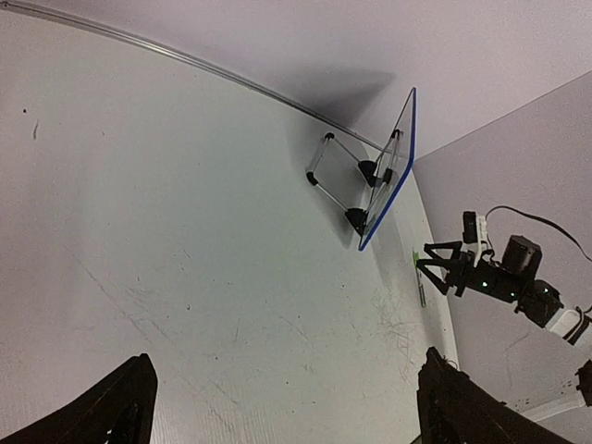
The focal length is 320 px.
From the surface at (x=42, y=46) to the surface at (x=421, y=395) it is fifty centimetres.
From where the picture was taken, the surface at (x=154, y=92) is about thirty-nine centimetres away.
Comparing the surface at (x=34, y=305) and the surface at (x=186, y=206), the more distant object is the surface at (x=186, y=206).
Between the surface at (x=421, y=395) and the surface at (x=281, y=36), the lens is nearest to the surface at (x=421, y=395).
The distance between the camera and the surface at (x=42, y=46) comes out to twenty-eight centimetres.
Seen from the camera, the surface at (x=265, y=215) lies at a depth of forty-five centimetres.
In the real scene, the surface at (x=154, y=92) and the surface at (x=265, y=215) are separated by twenty-four centimetres, point to point.
